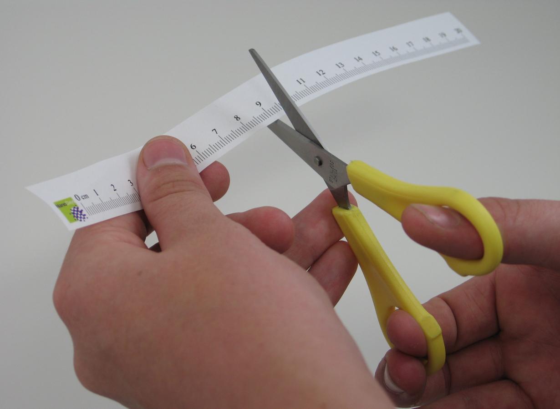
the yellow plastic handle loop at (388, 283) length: 0.070 m.
